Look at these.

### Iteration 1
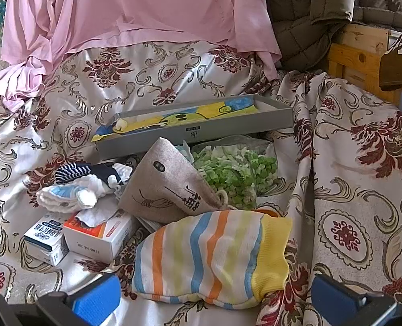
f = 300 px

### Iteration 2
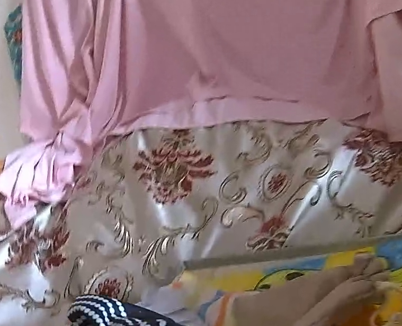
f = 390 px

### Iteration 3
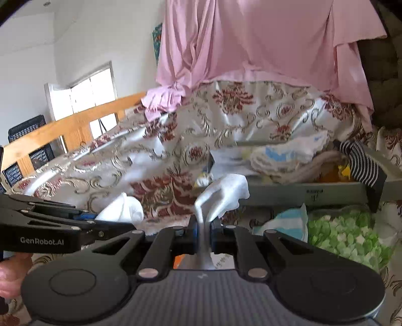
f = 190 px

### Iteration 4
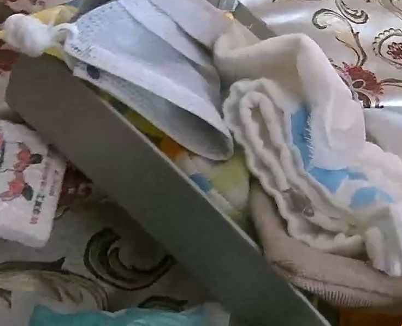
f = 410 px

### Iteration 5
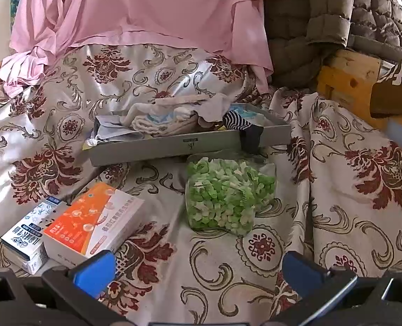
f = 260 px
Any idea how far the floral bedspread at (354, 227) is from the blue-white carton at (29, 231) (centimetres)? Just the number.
42.3
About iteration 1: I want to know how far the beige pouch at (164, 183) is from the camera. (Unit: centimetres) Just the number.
34.3
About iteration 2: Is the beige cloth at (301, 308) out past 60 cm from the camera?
No
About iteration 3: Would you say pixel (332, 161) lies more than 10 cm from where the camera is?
Yes
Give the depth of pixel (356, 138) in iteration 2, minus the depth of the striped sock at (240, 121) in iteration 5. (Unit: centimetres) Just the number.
18.5
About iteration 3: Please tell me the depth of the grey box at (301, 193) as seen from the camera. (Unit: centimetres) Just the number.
22.5
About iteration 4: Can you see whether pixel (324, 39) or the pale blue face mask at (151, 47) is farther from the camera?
pixel (324, 39)
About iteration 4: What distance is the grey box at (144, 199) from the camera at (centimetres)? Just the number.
14.8
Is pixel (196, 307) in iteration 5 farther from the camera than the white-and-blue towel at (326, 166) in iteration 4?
Yes
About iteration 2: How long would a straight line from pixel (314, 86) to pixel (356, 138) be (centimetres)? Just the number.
34.3
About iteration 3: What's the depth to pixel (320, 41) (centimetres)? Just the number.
60.2
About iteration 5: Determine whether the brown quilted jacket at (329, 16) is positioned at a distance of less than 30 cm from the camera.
No
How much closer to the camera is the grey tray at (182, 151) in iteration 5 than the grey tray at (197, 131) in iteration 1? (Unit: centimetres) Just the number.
7.9
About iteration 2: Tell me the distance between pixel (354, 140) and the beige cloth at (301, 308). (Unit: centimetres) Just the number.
39.4
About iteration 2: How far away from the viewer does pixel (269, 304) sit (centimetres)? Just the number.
32.3
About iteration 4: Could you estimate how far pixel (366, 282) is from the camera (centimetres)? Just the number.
13.7
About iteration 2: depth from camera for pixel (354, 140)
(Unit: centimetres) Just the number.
61.9
